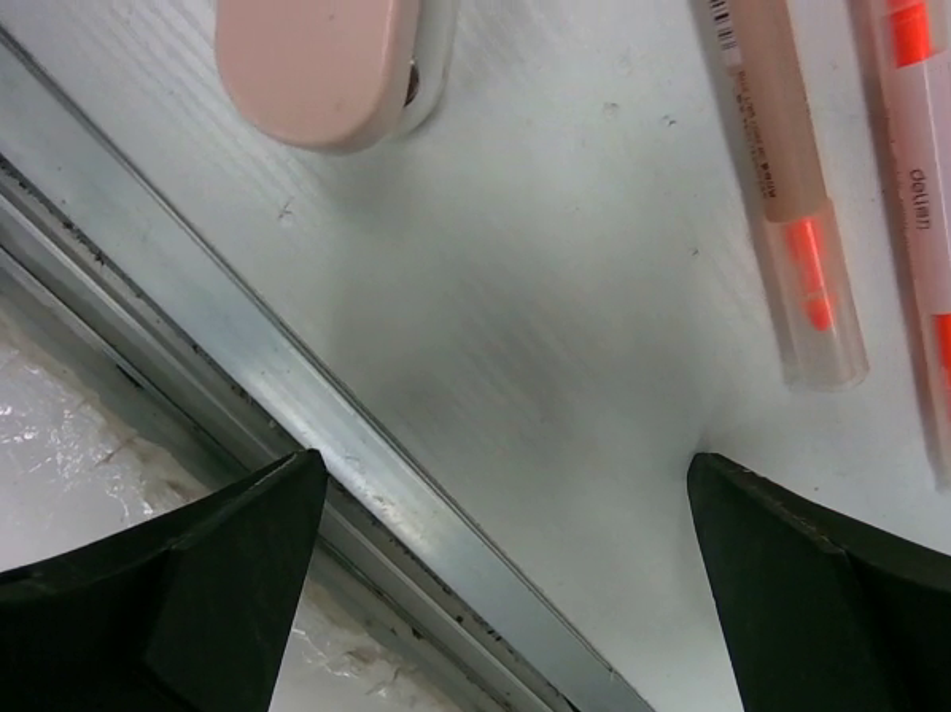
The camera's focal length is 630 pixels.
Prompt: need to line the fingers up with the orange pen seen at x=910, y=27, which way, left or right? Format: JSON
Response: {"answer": "right"}

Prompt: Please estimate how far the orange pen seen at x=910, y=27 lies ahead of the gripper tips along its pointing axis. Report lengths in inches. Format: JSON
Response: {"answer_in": 1.3}

